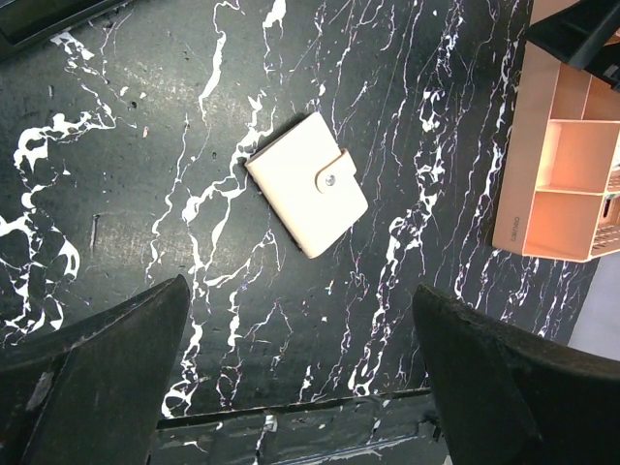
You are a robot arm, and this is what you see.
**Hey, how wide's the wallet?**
approx. 8.0cm

